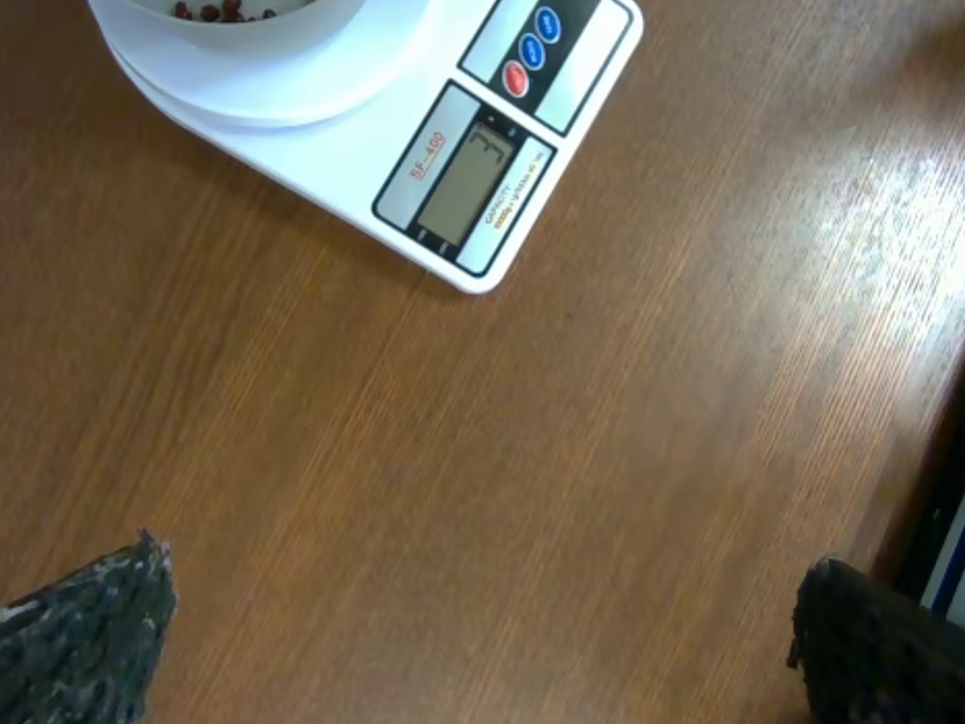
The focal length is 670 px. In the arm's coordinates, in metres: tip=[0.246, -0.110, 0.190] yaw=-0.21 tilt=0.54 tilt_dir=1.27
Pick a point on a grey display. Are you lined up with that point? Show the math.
Grey display: pixel (482, 158)
Spot straight below the gripper: (468, 467)
Gap right in the image ≈ 0.003 m
Gap up in the image ≈ 0.133 m
Image right, in the arm's axes = (cos(yaw), sin(yaw)) = (cos(-0.21), sin(-0.21)) = (0.978, -0.208)
Image up, in the arm's axes = (-sin(yaw), cos(yaw)) = (0.208, 0.978)
Move = gap right * image right + gap up * image up = 0.003 * (0.978, -0.208) + 0.133 * (0.208, 0.978) = (0.031, 0.129) m
Target = tip + move = (0.246, -0.110) + (0.031, 0.129) = (0.277, 0.019) m
Distance to move = sqrt(0.031^2 + 0.129^2) = 0.133 m
Lined up (within 0.02 m)? 0.133 >= 0.02, so no
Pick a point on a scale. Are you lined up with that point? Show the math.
Scale: pixel (414, 102)
Spot straight below the gripper: (468, 467)
Gap right in the image ≈ -0.025 m
Gap up in the image ≈ 0.154 m
Image right, in the arm's axes = (cos(yaw), sin(yaw)) = (cos(-0.21), sin(-0.21)) = (0.978, -0.208)
Image up, in the arm's axes = (-sin(yaw), cos(yaw)) = (0.208, 0.978)
Move = gap right * image right + gap up * image up = -0.025 * (0.978, -0.208) + 0.154 * (0.208, 0.978) = (0.008, 0.156) m
Target = tip + move = (0.246, -0.110) + (0.008, 0.156) = (0.254, 0.046) m
Distance to move = sqrt(0.008^2 + 0.156^2) = 0.156 m
Lined up (within 0.02 m)? 0.156 >= 0.02, so no
